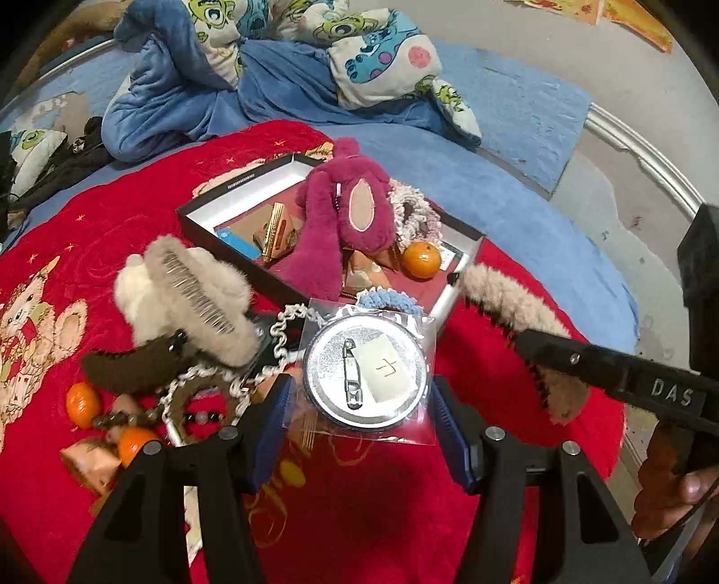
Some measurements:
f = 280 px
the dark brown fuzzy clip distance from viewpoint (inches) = 6
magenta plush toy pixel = column 346, row 220
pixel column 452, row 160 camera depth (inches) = 23
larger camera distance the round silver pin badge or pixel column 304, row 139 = pixel column 304, row 139
